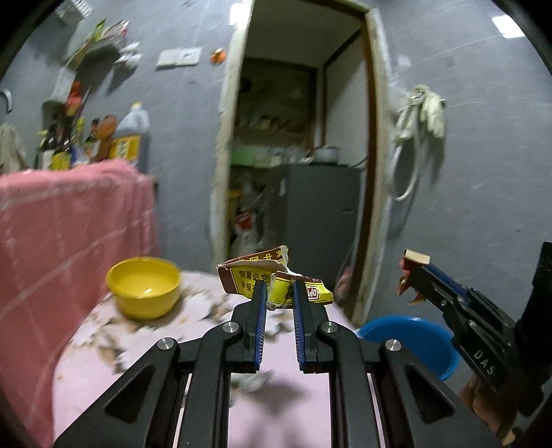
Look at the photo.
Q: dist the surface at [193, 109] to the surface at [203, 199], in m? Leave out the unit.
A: 0.339
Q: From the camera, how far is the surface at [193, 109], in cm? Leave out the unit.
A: 62.4
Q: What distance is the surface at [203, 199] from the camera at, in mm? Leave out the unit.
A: 714
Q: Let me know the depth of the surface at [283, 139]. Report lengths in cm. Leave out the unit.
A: 196.5
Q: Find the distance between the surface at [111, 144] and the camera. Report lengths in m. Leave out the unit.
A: 0.462
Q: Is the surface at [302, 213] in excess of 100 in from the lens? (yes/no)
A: No
